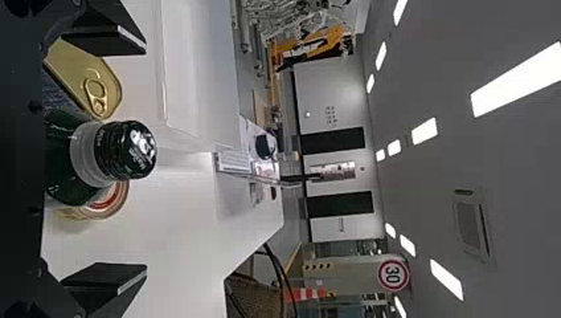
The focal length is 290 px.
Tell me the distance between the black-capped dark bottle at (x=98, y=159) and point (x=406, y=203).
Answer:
22.1 feet
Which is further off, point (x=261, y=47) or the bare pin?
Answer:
No bare pin visible
